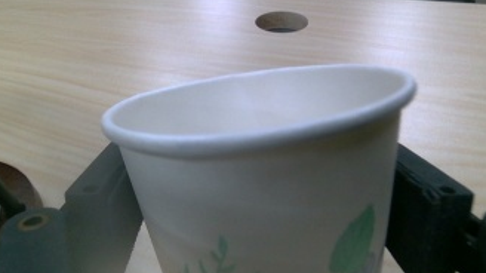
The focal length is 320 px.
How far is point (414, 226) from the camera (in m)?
0.072
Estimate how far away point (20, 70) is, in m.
0.264
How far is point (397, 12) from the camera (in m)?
0.305
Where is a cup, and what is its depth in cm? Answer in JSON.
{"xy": [260, 149], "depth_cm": 5.0}
